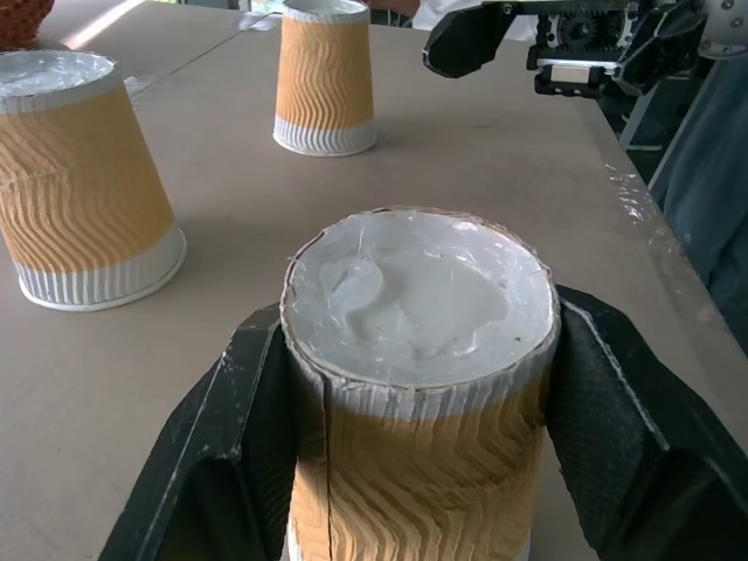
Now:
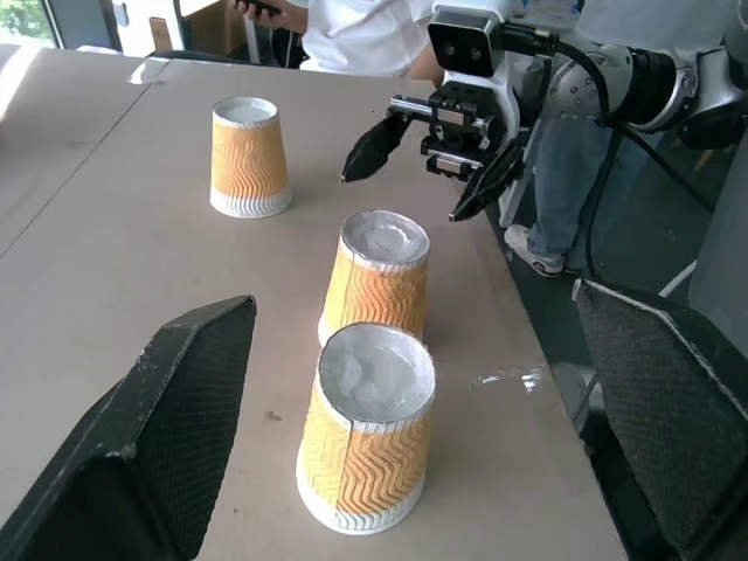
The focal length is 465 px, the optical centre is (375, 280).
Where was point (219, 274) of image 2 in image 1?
[259, 209]
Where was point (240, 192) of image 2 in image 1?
[307, 117]
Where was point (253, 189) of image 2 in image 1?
[323, 115]
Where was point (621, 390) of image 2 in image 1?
on the gripper
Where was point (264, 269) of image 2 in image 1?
[321, 211]
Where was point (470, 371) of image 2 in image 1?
hidden
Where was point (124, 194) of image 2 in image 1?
[176, 121]
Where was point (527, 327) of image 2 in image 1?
[723, 336]
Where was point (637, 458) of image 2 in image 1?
on the gripper
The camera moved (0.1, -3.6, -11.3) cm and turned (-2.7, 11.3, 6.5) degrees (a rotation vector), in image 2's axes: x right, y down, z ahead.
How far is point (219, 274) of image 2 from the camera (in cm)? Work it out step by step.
In image 1: (259, 209)
Lens distortion: small
Corrected for the turn = (259, 209) rotated by (2.7, -11.3, -6.5) degrees = (144, 200)
Parallax in x = 144 - 219 = -75 px
Pixels from centre = 144 - 375 = -231 px
Depth = (focal length * move right - pixels from centre * move ahead) / parallax = (465 * 0.1 - (-231) * (-11.3)) / (-75) = (46.5 - 2610.3) / (-75) = -2563.8 / (-75) = 34.2 cm
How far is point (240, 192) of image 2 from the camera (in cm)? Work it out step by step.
In image 1: (307, 117)
Lens distortion: small
Corrected for the turn = (307, 117) rotated by (2.7, -11.3, -6.5) degrees = (186, 97)
Parallax in y = 97 - 192 = -95 px
Pixels from centre = 97 - 280 = -183 px
Depth = (focal length * move down - pixels from centre * move ahead) / parallax = (465 * (-3.6) - (-183) * (-11.3)) / (-95) = (-1674 - 2067.9) / (-95) = -3741.9 / (-95) = 39.4 cm
